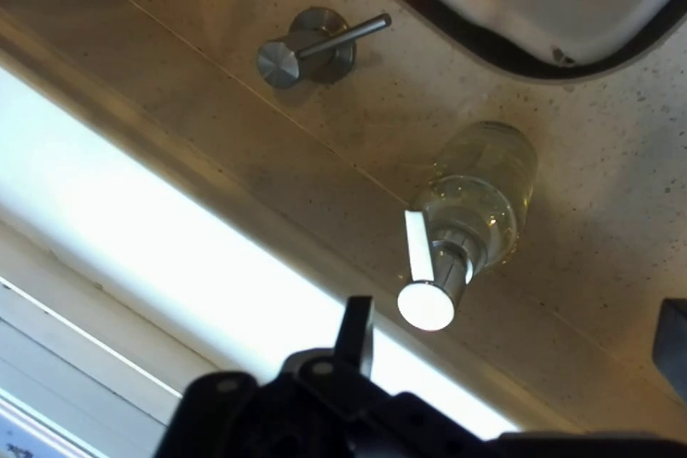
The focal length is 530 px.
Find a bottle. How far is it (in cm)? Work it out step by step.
Position in the image: (466, 213)
Edge pixels: (415, 198), (510, 253)
Size in the image = √((510 - 415)² + (253 - 198)²) = 110 px
Actual size ≈ 6.4 cm
Depth = focal length × actual size / size in the image = 530 × 6.4 / 110 = 30.8 cm
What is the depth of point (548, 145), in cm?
38.9
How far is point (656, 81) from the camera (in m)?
0.347
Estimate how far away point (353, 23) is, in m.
0.385
